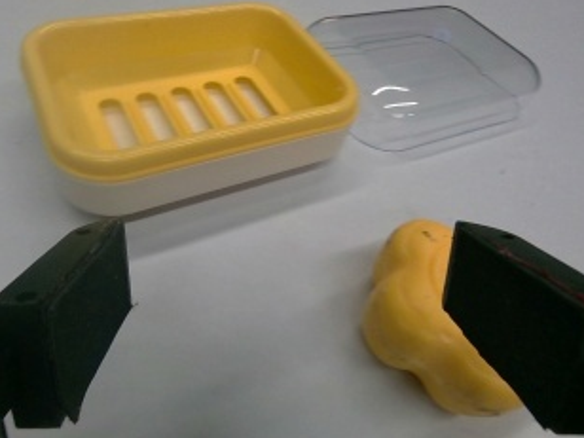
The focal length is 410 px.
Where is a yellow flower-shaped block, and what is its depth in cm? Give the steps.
Location: (416, 338)
Opposite edges: (389, 238), (459, 412)
Size in the image = √((459 - 389)² + (412 - 238)²) = 188 px
Actual size ≈ 5.8 cm
Distance from the camera = focal length × actual size / size in the image = 410 × 5.8 / 188 = 12.6 cm
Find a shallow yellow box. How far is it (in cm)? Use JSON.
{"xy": [194, 99], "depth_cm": 20.1}
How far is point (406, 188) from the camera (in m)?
0.197
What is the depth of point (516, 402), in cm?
11.3
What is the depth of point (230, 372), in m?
0.134
